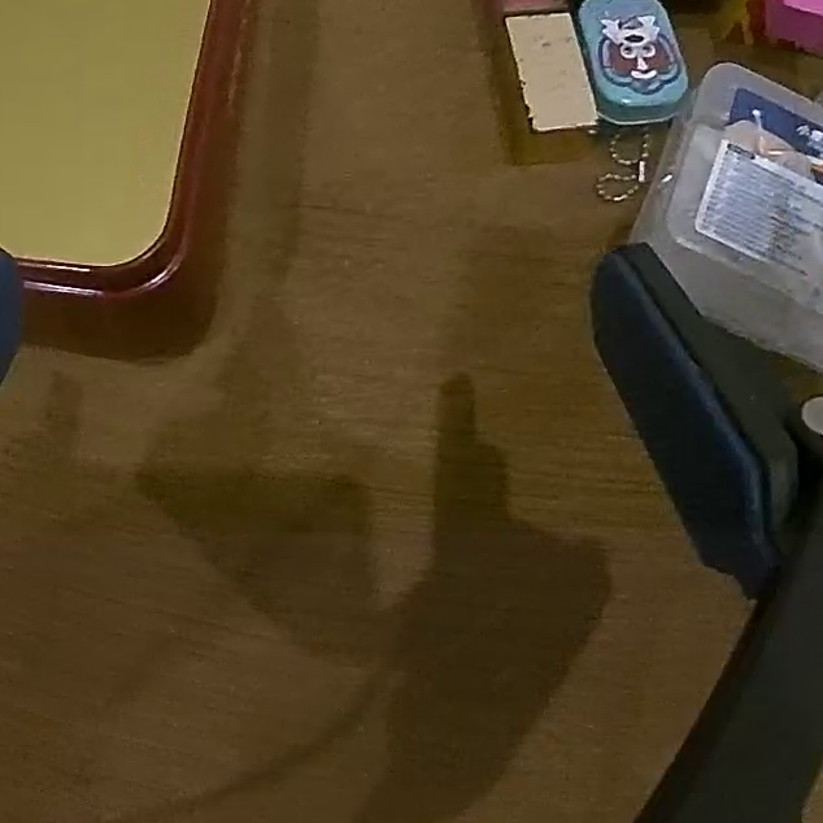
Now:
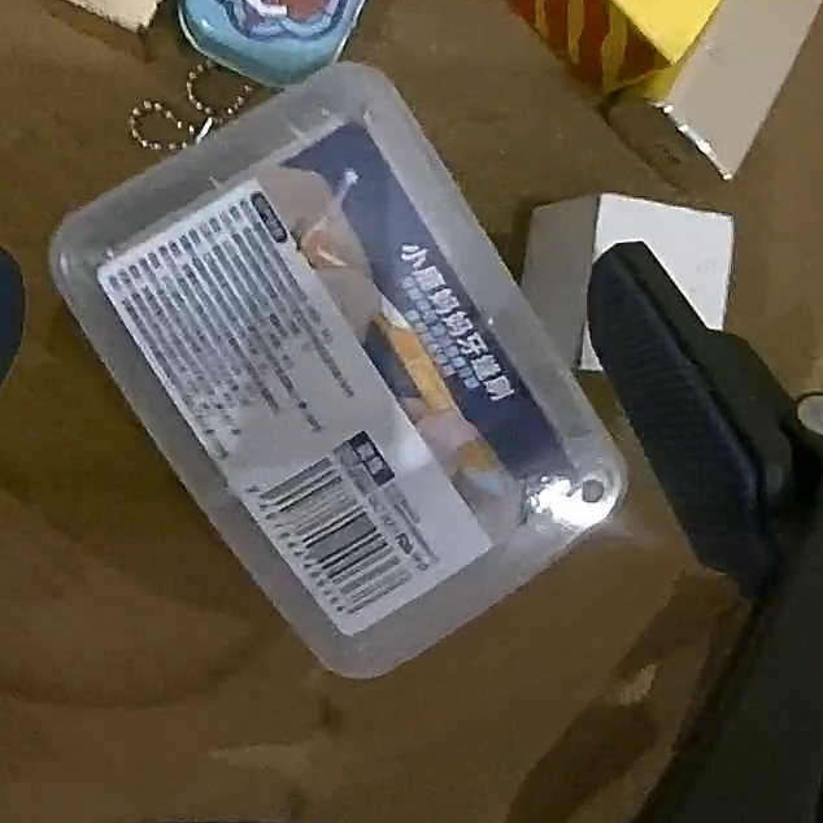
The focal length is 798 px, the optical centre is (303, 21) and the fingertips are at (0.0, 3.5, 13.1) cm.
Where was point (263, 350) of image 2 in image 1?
[784, 212]
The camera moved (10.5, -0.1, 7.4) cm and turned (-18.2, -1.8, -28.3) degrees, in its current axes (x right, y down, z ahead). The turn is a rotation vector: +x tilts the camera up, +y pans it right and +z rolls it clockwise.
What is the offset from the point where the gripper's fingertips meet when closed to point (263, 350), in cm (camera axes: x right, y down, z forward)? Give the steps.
Match in image 1: (784, 212)
Lens distortion: too large to triangulate
Depth by eye ≈ 12.5 cm
Right of the camera ≈ -0.7 cm
Down from the camera ≈ 5.5 cm
From the fingertips = (right, down, depth) - fingertips = (-0.7, 5.5, 12.5) - (0.0, 3.5, 13.1) = (-0.7, 2.0, -0.6) cm
Would the fingertips close on that exact spot? maybe
